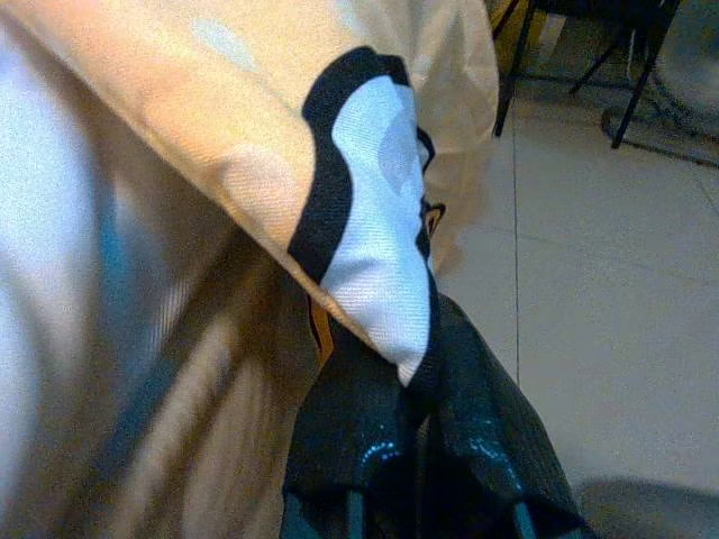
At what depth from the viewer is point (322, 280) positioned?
0.060 meters

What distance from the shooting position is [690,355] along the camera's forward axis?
819mm

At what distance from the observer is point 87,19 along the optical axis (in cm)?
6.3

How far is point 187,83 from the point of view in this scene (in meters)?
0.061

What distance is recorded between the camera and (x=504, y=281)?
88.0 centimetres

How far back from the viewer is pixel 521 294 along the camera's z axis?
2.834 ft

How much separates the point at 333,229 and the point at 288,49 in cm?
3.1

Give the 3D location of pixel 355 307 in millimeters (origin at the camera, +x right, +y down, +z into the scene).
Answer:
(-1, 5, 61)

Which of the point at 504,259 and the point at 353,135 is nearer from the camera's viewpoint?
the point at 353,135

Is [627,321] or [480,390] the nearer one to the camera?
[480,390]

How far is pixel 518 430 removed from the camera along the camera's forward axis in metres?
0.060

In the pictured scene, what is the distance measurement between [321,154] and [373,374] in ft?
0.101

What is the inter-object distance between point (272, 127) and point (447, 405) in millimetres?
44

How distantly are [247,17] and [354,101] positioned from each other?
0.81 inches

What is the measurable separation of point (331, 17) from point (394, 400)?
61mm

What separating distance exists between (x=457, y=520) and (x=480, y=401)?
16 mm

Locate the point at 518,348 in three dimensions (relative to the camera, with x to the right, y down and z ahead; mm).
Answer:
(269, 132, 790)

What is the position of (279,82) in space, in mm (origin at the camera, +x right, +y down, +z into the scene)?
(-12, -28, 67)

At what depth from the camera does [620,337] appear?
0.825 metres

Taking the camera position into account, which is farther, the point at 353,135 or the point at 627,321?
the point at 627,321

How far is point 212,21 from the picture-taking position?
6.7 cm
